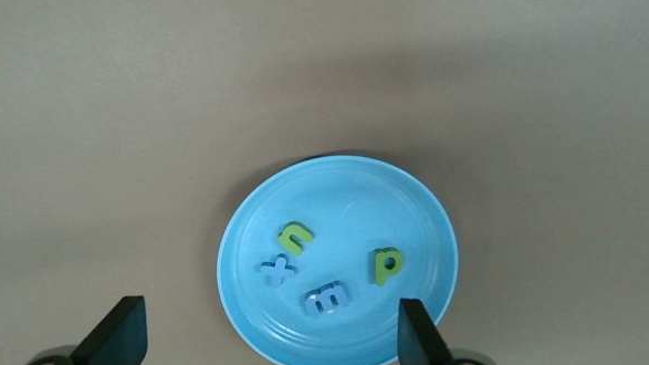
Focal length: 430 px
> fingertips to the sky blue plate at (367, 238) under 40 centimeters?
Yes
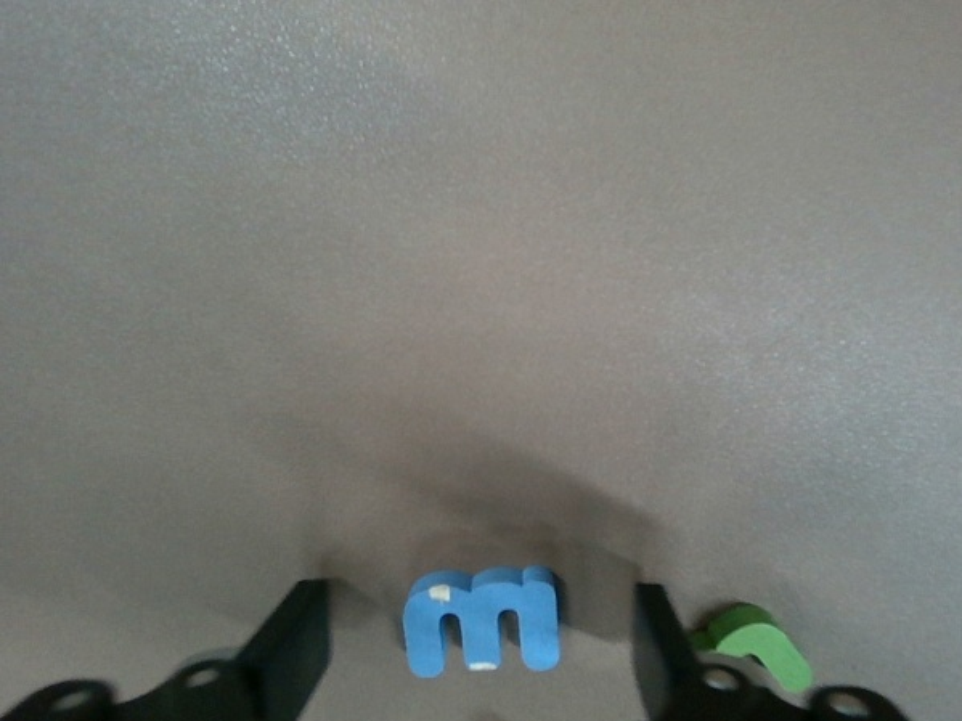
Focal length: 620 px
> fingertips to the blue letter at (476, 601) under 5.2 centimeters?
Yes
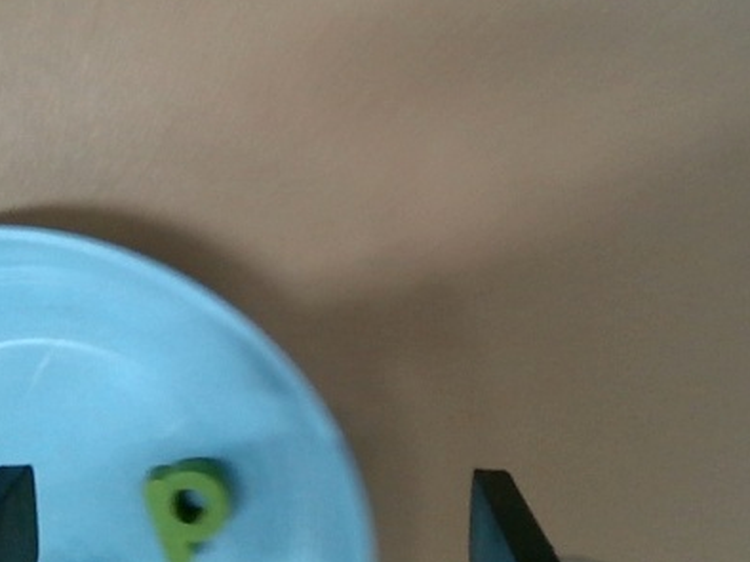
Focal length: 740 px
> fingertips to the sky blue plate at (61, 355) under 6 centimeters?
No
